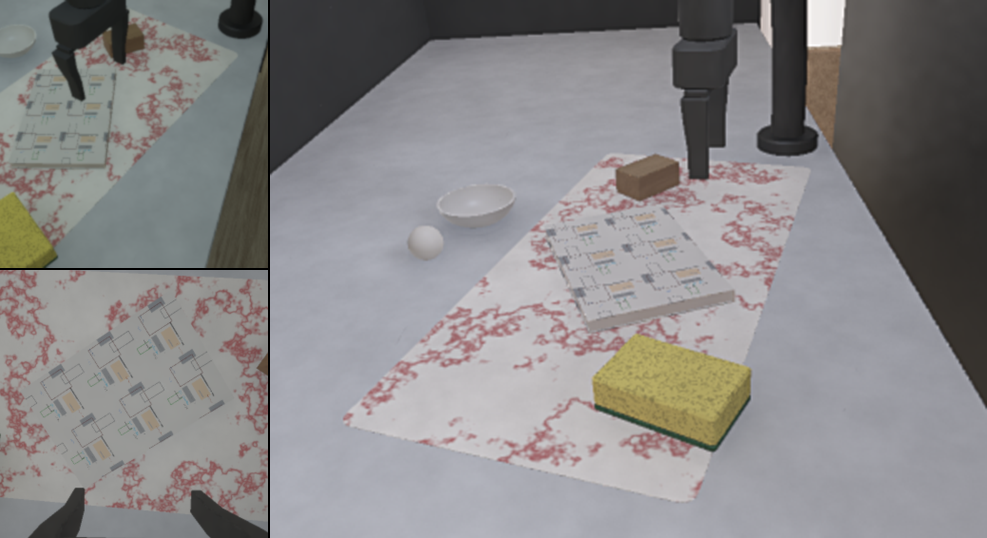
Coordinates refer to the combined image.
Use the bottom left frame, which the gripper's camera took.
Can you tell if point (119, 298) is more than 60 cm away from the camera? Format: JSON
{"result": false}
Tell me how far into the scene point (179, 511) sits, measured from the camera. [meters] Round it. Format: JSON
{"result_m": 0.30}
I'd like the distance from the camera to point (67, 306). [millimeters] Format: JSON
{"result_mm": 282}
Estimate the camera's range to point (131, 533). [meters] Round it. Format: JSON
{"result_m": 0.29}
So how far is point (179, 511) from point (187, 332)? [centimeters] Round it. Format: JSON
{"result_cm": 23}
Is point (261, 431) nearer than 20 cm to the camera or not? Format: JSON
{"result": false}
